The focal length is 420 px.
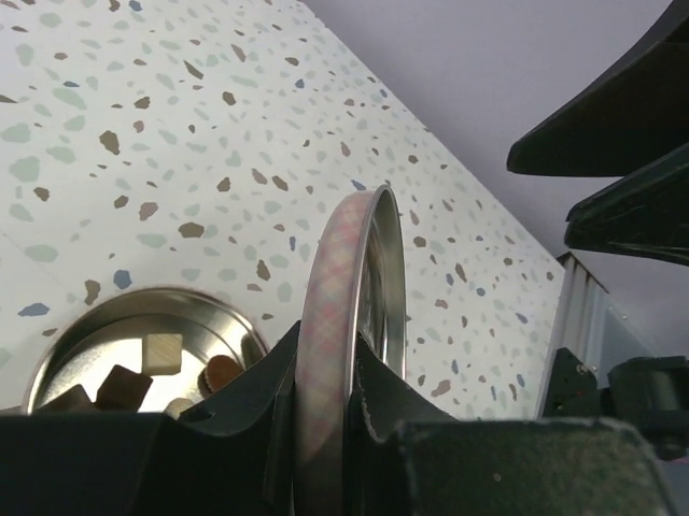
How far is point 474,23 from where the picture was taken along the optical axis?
0.55m

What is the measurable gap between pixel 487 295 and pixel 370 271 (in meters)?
0.39

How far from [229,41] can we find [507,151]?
416 millimetres

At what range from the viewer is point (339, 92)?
55.9 cm

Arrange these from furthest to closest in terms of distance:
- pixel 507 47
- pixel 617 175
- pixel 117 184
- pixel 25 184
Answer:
pixel 507 47 → pixel 117 184 → pixel 25 184 → pixel 617 175

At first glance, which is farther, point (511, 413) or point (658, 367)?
point (511, 413)

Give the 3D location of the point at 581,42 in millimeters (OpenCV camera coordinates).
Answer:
(283, -269, 509)

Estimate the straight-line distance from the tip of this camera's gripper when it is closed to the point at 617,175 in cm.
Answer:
15.4

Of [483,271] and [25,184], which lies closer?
[25,184]

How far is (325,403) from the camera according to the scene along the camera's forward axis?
0.284 feet

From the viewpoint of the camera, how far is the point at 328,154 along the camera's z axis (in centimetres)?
49.5

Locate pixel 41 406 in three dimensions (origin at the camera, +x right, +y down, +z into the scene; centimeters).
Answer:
(-18.3, 8.6, 24.4)

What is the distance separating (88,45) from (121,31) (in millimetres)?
42

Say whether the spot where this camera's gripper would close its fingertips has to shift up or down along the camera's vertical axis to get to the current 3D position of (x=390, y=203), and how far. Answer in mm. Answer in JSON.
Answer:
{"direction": "up", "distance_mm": 47}

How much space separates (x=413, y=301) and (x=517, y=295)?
7.43 inches

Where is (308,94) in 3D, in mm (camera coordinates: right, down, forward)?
(-54, -210, 524)

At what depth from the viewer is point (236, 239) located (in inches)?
14.95

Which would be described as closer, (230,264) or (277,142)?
(230,264)

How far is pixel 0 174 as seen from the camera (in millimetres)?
301

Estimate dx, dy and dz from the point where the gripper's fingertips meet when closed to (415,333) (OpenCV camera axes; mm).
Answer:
(75, 52, 293)

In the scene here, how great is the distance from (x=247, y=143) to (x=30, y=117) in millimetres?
181

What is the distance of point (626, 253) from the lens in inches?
5.34

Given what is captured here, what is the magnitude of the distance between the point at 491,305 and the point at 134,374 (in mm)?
409

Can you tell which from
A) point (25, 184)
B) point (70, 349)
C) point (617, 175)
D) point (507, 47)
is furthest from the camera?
point (507, 47)

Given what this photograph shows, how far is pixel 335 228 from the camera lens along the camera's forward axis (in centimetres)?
11.2

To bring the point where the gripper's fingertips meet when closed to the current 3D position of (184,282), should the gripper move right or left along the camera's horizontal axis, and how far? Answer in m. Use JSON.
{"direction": "left", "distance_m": 0.126}

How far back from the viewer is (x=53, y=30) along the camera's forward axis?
0.37 m
